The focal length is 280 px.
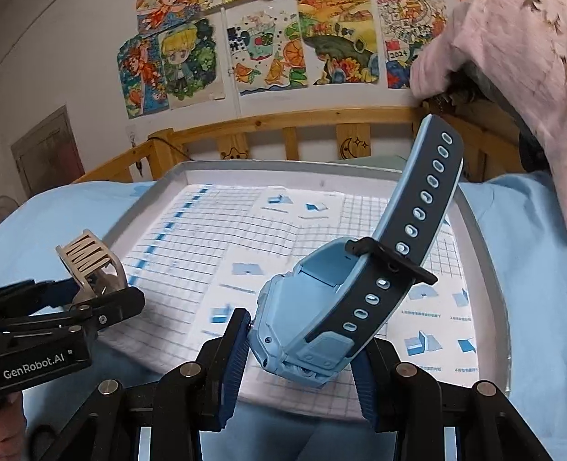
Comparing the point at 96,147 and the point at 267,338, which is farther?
the point at 96,147

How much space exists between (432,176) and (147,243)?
0.290 metres

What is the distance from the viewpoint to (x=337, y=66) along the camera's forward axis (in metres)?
0.856

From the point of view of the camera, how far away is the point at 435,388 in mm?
60

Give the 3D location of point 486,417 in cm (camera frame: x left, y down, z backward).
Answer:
(-5.1, 4.7, -4.5)

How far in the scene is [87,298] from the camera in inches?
5.67

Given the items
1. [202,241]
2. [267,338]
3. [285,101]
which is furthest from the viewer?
[285,101]

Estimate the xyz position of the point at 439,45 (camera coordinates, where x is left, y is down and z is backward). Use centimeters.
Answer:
(-39.7, -49.1, -53.2)

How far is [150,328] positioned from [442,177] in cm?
22.6

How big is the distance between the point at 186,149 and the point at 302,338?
115.1cm

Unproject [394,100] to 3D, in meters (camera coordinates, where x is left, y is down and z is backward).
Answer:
(-0.392, -0.470, -0.879)

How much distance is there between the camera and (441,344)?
0.166m

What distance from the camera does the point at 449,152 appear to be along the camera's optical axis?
6.9 cm

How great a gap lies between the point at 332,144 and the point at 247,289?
865mm

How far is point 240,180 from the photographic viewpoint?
347mm

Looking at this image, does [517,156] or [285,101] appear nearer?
[517,156]

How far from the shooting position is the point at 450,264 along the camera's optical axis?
220mm

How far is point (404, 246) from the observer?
6.9 cm

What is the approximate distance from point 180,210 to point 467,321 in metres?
0.318

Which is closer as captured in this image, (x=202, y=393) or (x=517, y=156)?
(x=202, y=393)

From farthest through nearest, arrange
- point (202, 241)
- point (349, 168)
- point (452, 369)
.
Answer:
1. point (349, 168)
2. point (202, 241)
3. point (452, 369)

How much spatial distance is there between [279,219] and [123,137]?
48.73 inches

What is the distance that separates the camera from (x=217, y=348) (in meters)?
0.086
